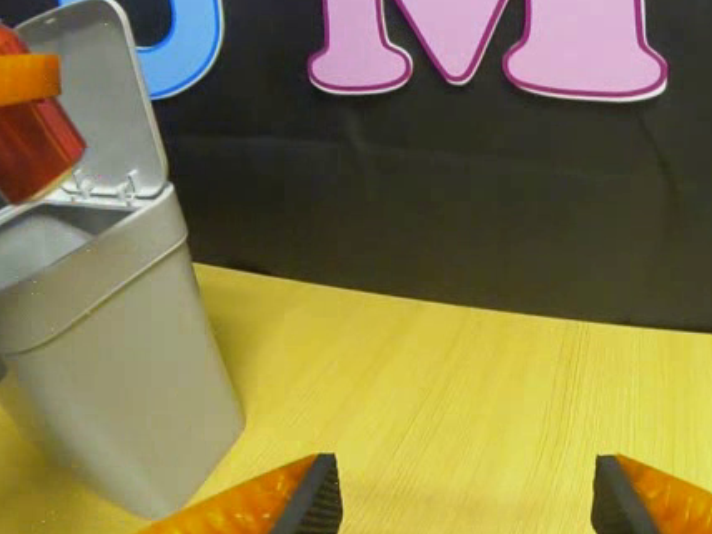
The additional distance from the camera to the spot at x=222, y=338, beyond the wooden table at x=511, y=441, is twenty-four centimetres.
Comparing the spot at x=456, y=170 with the spot at x=67, y=406, the object at greater depth is the spot at x=456, y=170.
From where the picture was taken, the spot at x=187, y=438 is about forty-seven centimetres away.
The spot at x=426, y=240 sits sixty-four centimetres from the camera.
Measured from the camera, the spot at x=559, y=298 is sixty-one centimetres away.
Along the camera's viewing axis, the spot at x=365, y=315 is seventy-two centimetres out.
